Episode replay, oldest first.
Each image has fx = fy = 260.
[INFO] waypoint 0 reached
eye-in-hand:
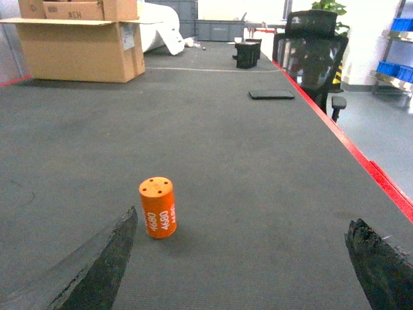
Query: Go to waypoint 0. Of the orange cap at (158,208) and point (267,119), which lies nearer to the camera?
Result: the orange cap at (158,208)
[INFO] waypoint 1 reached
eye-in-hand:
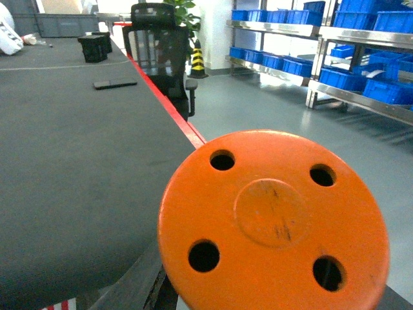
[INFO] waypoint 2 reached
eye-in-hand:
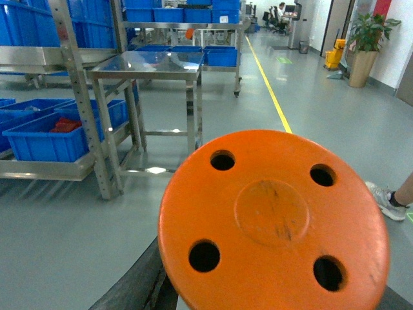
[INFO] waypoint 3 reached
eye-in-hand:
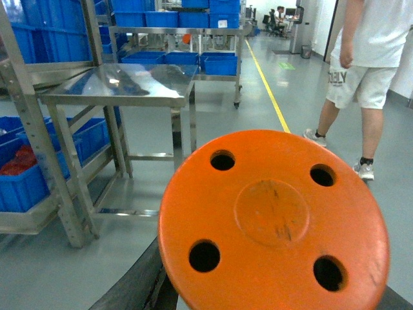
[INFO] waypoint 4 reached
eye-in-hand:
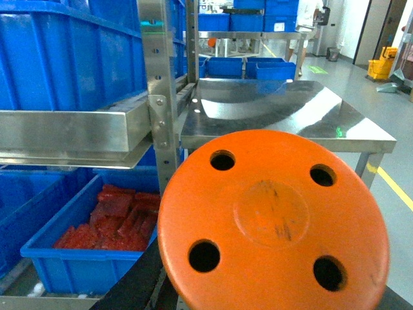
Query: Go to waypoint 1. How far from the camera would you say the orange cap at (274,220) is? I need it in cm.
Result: approximately 7.2 cm
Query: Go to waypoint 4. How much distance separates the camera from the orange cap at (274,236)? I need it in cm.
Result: approximately 7.4 cm
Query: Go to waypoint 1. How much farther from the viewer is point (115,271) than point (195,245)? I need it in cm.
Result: approximately 29.9 cm
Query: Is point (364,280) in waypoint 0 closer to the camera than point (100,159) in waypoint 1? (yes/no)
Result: yes
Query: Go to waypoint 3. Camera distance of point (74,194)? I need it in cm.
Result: approximately 132.6 cm
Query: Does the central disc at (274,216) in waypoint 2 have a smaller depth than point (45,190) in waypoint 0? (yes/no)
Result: yes
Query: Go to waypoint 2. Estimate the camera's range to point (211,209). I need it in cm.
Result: approximately 7.9 cm
